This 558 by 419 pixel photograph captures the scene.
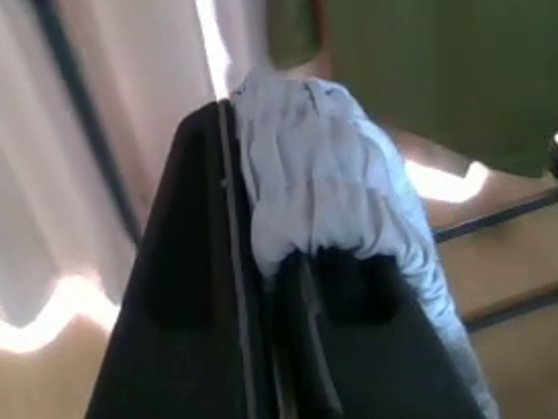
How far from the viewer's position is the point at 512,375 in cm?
105.6

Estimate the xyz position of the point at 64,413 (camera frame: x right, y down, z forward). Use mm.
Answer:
(-352, 333, 1087)

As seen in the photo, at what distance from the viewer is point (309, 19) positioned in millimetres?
818

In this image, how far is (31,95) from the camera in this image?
772 millimetres

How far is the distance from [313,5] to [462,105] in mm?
209

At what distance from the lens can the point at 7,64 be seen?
0.722m

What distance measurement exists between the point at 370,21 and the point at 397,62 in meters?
0.060

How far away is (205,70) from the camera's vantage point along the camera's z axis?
0.800 metres

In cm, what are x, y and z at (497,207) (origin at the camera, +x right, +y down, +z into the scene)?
(37.4, -0.8, 121.5)

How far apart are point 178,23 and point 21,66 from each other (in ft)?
0.617

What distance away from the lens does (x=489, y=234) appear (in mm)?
1197

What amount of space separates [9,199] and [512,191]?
33.44 inches

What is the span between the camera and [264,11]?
31.55 inches

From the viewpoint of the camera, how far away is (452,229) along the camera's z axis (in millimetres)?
1198

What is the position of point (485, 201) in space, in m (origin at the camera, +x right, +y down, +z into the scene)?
(0.357, -0.019, 1.225)

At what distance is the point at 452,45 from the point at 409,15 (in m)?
0.055

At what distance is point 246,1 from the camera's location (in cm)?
76.4
